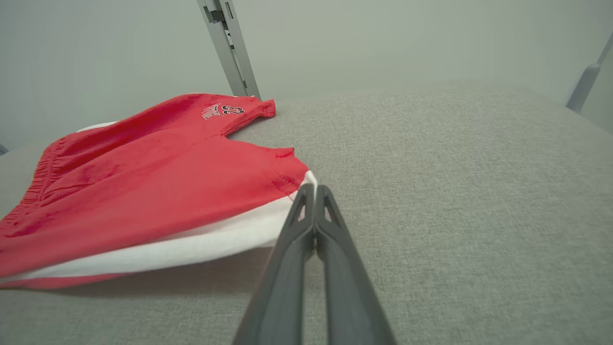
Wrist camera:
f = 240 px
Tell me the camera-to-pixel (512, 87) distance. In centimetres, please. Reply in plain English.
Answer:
It's roughly 32.1 cm from the lens.
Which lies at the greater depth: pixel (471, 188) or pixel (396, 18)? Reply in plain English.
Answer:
Pixel (396, 18).
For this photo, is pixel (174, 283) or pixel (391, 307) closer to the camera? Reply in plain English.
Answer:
Pixel (391, 307) is closest.
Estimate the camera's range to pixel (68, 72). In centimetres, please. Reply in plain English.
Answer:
65.8 cm or so.
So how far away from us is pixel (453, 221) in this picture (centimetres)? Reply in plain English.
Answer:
I'd say 17.0 cm.
